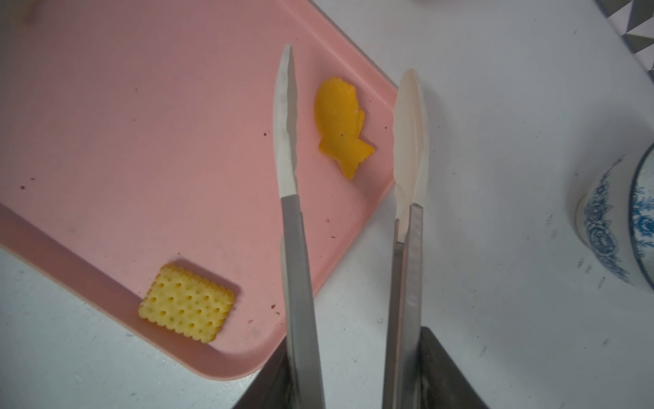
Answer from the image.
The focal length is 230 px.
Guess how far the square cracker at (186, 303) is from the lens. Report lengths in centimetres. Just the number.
14.2

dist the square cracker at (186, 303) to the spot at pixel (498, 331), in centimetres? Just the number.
24.8

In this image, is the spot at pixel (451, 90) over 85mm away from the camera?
Yes

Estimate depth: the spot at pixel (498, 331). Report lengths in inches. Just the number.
8.0

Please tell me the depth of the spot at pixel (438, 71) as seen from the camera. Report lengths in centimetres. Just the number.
20.4

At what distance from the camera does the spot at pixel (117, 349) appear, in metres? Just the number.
0.144

